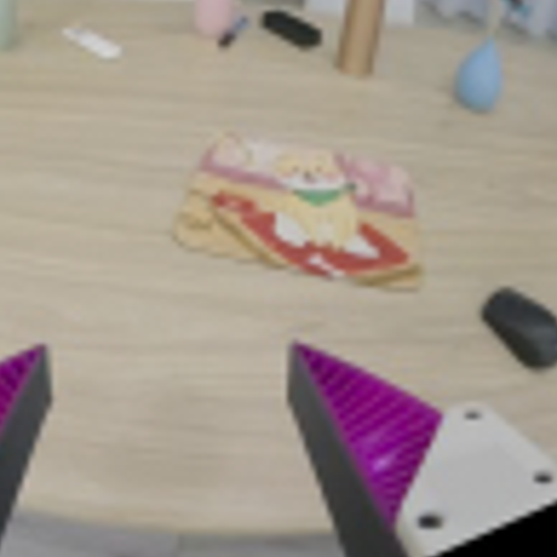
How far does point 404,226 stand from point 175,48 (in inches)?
19.80

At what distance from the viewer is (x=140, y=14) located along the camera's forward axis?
85.6cm

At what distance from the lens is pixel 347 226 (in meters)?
0.54

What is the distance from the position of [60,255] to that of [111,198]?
9.7 cm

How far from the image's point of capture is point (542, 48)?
5.129ft

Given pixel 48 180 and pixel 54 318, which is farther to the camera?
pixel 48 180

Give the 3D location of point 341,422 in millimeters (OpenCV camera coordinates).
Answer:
(18, 38, 128)

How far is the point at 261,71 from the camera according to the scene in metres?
0.76

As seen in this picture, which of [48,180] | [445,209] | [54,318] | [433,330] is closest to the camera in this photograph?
[54,318]

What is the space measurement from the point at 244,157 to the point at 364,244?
0.18 metres

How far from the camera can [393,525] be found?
85 millimetres

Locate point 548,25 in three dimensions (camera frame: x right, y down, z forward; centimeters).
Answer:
(103.0, -80.6, 144.6)

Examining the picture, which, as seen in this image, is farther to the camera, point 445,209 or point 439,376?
point 445,209

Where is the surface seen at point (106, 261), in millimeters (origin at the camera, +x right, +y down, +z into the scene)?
(-160, -13, 453)

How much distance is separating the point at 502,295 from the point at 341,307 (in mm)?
178

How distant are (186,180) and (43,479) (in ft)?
1.17

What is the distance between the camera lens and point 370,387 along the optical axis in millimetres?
140

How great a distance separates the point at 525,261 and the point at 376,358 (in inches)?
10.16

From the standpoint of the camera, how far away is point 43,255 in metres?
0.44

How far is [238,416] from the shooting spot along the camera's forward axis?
0.38 meters

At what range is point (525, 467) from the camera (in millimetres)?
90

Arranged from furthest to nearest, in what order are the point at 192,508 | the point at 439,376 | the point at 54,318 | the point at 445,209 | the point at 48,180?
the point at 445,209
the point at 48,180
the point at 439,376
the point at 54,318
the point at 192,508

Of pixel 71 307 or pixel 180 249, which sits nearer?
pixel 71 307
